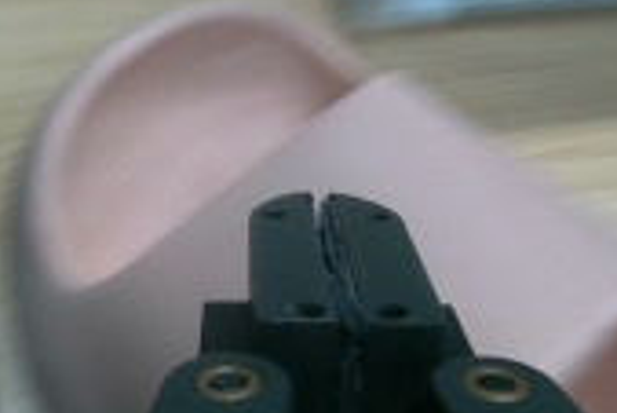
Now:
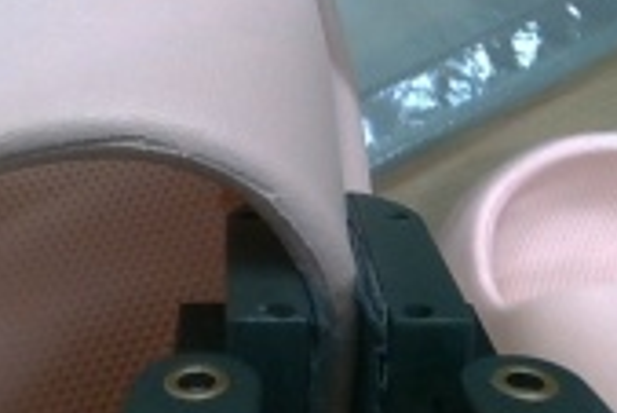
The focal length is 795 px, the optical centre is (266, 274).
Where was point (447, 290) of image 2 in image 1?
on the gripper
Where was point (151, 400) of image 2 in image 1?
on the gripper
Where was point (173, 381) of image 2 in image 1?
on the gripper
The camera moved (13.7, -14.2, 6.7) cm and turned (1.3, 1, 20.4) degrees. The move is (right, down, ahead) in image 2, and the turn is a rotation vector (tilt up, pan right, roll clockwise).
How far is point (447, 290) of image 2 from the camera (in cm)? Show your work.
Same point in image 1: it moves with the camera, so can't triangulate
Depth by eye ≈ 9.0 cm
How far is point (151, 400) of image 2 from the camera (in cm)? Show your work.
Same point in image 1: it moves with the camera, so can't triangulate
Depth by eye ≈ 7.4 cm
